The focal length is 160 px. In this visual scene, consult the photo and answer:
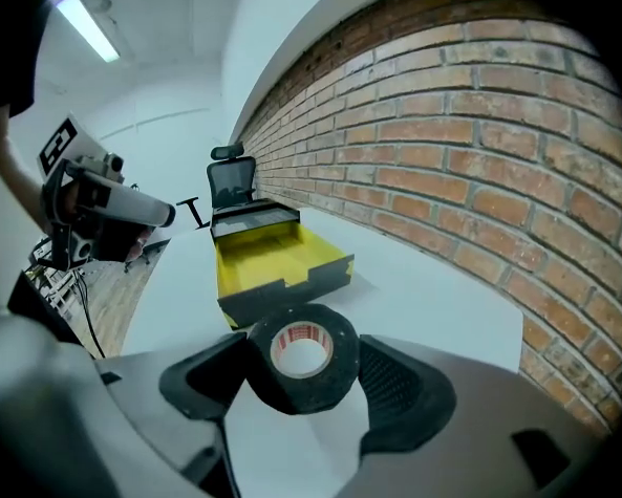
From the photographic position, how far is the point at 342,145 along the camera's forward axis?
0.47 m

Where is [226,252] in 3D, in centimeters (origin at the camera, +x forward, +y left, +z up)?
(34.3, 19.9, -0.6)

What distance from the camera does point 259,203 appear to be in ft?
1.57

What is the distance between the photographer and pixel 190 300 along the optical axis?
0.711ft

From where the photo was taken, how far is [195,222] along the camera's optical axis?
7.776 feet

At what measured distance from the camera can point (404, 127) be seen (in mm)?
292

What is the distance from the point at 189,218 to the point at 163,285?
9.120 ft

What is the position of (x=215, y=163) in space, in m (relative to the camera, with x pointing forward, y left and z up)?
(1.302, 0.923, 0.851)

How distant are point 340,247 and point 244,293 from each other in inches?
10.23

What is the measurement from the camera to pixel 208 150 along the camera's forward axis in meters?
2.03

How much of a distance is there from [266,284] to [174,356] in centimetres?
15.2

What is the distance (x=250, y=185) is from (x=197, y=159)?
63.14 inches

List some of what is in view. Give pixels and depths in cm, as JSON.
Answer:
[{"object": "office chair", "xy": [231, 181], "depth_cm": 135.9}, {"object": "box", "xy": [266, 258], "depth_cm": 32.0}]

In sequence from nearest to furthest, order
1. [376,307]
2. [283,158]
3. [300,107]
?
1. [376,307]
2. [300,107]
3. [283,158]

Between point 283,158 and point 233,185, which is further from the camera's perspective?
point 233,185

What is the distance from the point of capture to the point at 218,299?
0.15 meters

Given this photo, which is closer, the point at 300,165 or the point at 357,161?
the point at 357,161

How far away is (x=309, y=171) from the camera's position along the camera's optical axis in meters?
0.68
